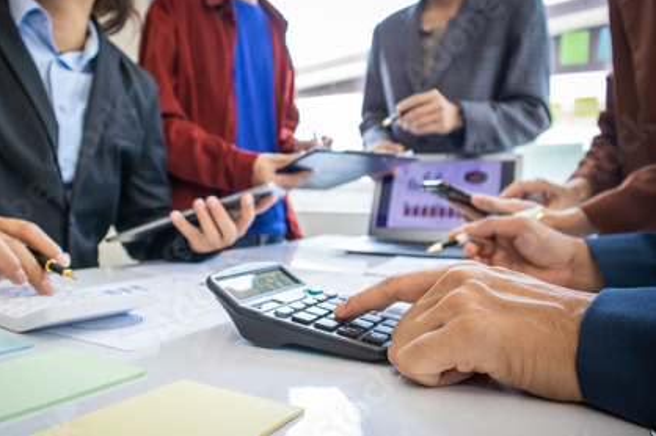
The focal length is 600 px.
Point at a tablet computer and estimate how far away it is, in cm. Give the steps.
Position in the image: (192, 214)
Edges: (105, 240), (284, 188)
Size in pixels = √((284 − 105)² + (240 − 188)²) = 186 px
True size ≈ 24.9 cm
Depth = focal length × true size / size in pixels = 600 × 24.9 / 186 = 80.3 cm
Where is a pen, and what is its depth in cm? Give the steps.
Position in the image: (52, 265)
Edges: (29, 248), (74, 278)
Size in pixels = √((74 − 29)² + (278 − 248)²) = 54 px
True size ≈ 5.0 cm
Depth = focal length × true size / size in pixels = 600 × 5.0 / 54 = 55.6 cm
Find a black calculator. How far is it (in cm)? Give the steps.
Position in the image: (298, 312)
Edges: (207, 284), (388, 342)
Size in pixels = √((388 − 207)² + (342 − 284)²) = 190 px
True size ≈ 14.1 cm
Depth = focal length × true size / size in pixels = 600 × 14.1 / 190 = 44.5 cm
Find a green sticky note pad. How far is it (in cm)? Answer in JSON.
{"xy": [19, 386], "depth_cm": 36.1}
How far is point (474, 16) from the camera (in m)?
1.21
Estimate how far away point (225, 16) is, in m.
1.20
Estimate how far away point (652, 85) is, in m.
0.80
